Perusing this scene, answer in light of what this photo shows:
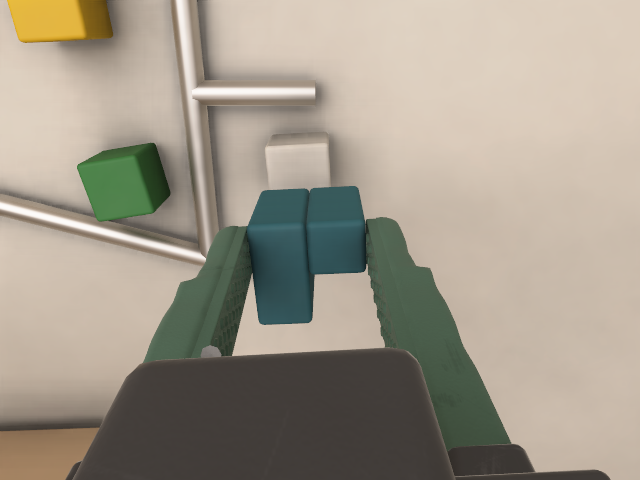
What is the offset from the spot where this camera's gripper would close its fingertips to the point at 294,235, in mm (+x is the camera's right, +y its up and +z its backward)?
(-4, 3, 11)

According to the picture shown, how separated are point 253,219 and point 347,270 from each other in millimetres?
37

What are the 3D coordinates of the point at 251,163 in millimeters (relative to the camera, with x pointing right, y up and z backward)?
(-37, 41, -251)

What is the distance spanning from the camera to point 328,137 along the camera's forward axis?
0.779ft

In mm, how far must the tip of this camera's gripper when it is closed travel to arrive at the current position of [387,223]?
30

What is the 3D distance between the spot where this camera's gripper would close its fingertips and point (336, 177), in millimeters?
93

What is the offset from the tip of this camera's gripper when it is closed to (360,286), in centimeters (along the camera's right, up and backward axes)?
(2.8, -2.7, -11.2)

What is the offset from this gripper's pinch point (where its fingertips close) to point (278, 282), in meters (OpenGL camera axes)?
(-0.010, -0.014, 0.004)

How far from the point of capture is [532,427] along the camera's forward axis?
1.066ft

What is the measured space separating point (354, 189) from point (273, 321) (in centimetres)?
6.0

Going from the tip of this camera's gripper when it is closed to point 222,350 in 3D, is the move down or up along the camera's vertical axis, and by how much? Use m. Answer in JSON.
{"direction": "down", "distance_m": 0.026}

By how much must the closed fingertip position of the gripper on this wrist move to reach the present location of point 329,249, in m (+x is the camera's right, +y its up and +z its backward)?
(0.007, -0.002, 0.010)

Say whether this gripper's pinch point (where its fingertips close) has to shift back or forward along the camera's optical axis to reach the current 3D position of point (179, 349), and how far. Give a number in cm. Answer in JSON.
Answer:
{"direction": "back", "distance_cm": 6.6}

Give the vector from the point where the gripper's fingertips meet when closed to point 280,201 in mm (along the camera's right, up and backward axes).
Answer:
(-11, 16, -8)

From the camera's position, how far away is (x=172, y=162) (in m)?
0.251

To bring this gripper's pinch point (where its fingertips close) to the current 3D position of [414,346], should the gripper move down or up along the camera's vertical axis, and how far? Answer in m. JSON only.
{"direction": "down", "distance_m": 0.021}

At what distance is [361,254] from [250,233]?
38mm

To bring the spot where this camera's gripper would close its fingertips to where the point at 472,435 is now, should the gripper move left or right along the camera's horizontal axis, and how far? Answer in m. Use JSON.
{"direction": "right", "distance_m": 0.029}

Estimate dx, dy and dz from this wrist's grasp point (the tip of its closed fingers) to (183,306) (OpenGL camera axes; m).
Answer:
(-0.030, -0.016, 0.050)

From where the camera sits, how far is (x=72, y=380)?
0.312m
